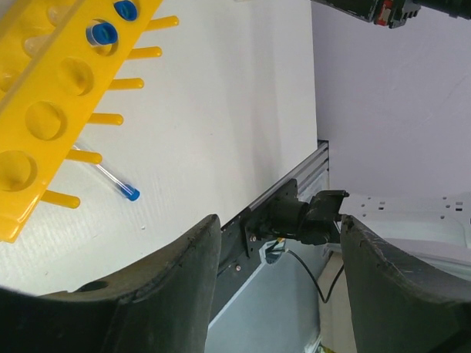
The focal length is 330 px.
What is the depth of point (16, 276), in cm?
25.7
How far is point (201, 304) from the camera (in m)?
0.110
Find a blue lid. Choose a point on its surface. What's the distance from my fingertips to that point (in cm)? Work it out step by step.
Where the fingertips would meet: pixel (280, 221), depth ≈ 14.9 cm
Blue lid: pixel (103, 31), depth ≈ 21.0 cm
Ahead = object depth − fingertip depth = 21.0 − 14.9 = 6.1 cm
Right of the fingertips ≈ -11.4 cm
Down from the fingertips ≈ -11.4 cm
Total distance = √(ahead² + right² + down²) = √(6.1² + (-11.4)² + (-11.4)²) = 17.2 cm
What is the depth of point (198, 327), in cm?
10.7
